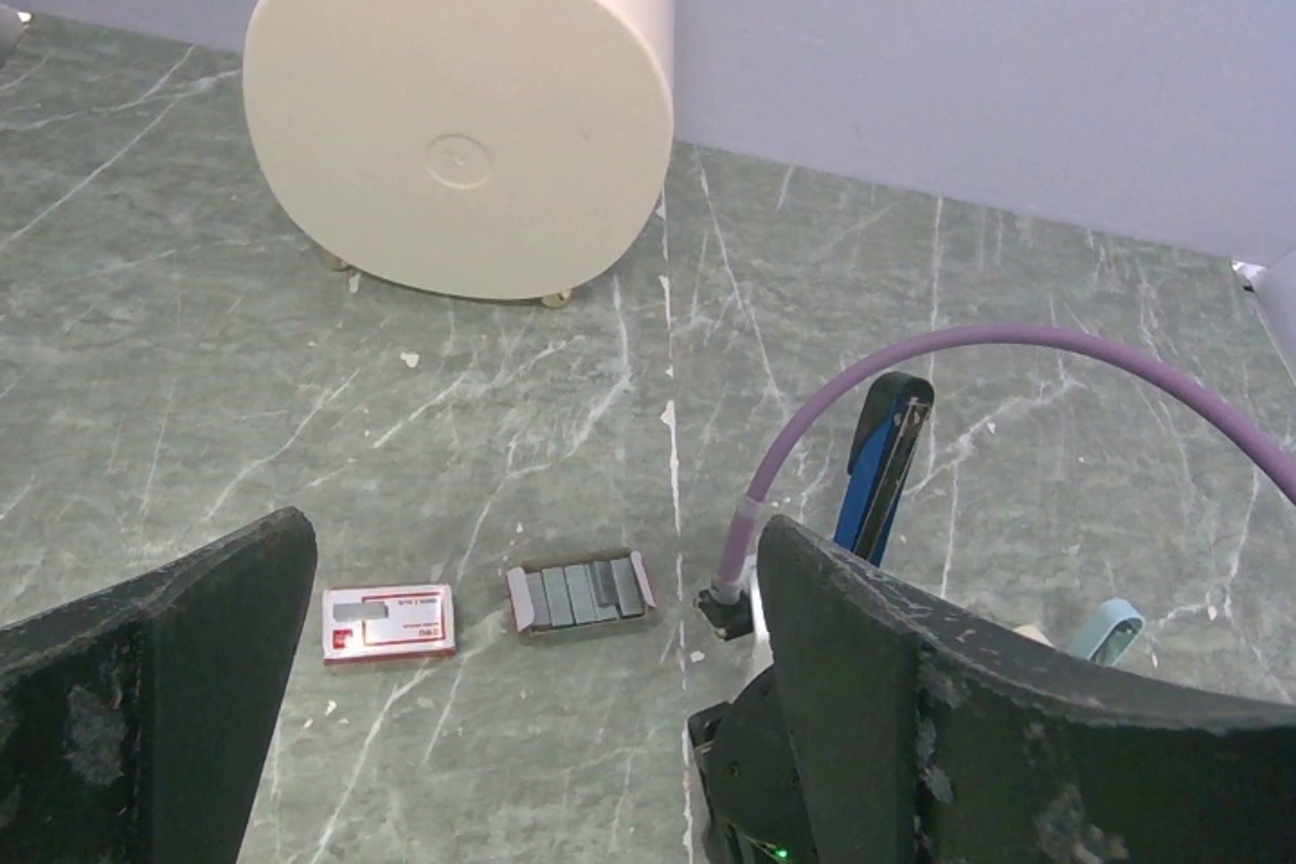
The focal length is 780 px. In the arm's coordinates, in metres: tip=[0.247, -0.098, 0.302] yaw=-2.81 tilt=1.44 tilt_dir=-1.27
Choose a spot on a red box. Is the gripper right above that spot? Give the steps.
Red box: at (387, 621)
Spot straight below the gripper: (419, 764)
Error right in the picture ≈ -0.026 m
Error up in the picture ≈ 0.067 m
Picture right, in the arm's axes = (cos(yaw), sin(yaw)) = (cos(-2.81), sin(-2.81)) = (-0.946, -0.326)
Picture up, in the arm's axes = (-sin(yaw), cos(yaw)) = (0.326, -0.946)
Move = error right * picture right + error up * picture up = -0.026 * (-0.946, -0.326) + 0.067 * (0.326, -0.946) = (0.046, -0.055) m
Target = tip + move = (0.247, -0.098) + (0.046, -0.055) = (0.293, -0.153) m
Length of the move = sqrt(0.046^2 + (-0.055)^2) = 0.072 m
Lined up (within 0.02 m)? 0.072 >= 0.02, so no
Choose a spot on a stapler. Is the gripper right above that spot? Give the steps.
Stapler: at (884, 459)
Spot straight below the gripper: (419, 764)
Error right in the picture ≈ 0.224 m
Error up in the picture ≈ 0.148 m
Picture right, in the arm's axes = (cos(yaw), sin(yaw)) = (cos(-2.81), sin(-2.81)) = (-0.946, -0.326)
Picture up, in the arm's axes = (-sin(yaw), cos(yaw)) = (0.326, -0.946)
Move = error right * picture right + error up * picture up = 0.224 * (-0.946, -0.326) + 0.148 * (0.326, -0.946) = (-0.164, -0.213) m
Target = tip + move = (0.247, -0.098) + (-0.164, -0.213) = (0.083, -0.311) m
Length of the move = sqrt((-0.164)^2 + (-0.213)^2) = 0.269 m
Lined up (within 0.02 m)? 0.269 >= 0.02, so no
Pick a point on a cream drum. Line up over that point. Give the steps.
Cream drum: at (461, 135)
Spot straight below the gripper: (419, 764)
Error right in the picture ≈ -0.021 m (measured in the arm's xy plane; from this camera angle, the point appears right of the landing spot)
Error up in the picture ≈ 0.285 m
Picture right, in the arm's axes = (cos(yaw), sin(yaw)) = (cos(-2.81), sin(-2.81)) = (-0.946, -0.326)
Picture up, in the arm's axes = (-sin(yaw), cos(yaw)) = (0.326, -0.946)
Move = error right * picture right + error up * picture up = -0.021 * (-0.946, -0.326) + 0.285 * (0.326, -0.946) = (0.113, -0.263) m
Target = tip + move = (0.247, -0.098) + (0.113, -0.263) = (0.360, -0.361) m
Length of the move = sqrt(0.113^2 + (-0.263)^2) = 0.286 m
Lined up before moving (within 0.02 m)? 0.286 >= 0.02, so no
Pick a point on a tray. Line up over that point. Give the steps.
Tray: at (582, 591)
Spot straight below the gripper: (419, 764)
Error right in the picture ≈ 0.083 m
Error up in the picture ≈ 0.097 m
Picture right, in the arm's axes = (cos(yaw), sin(yaw)) = (cos(-2.81), sin(-2.81)) = (-0.946, -0.326)
Picture up, in the arm's axes = (-sin(yaw), cos(yaw)) = (0.326, -0.946)
Move = error right * picture right + error up * picture up = 0.083 * (-0.946, -0.326) + 0.097 * (0.326, -0.946) = (-0.047, -0.119) m
Target = tip + move = (0.247, -0.098) + (-0.047, -0.119) = (0.200, -0.217) m
Length of the move = sqrt((-0.047)^2 + (-0.119)^2) = 0.128 m
Lined up before moving (within 0.02 m)? 0.128 >= 0.02, so no
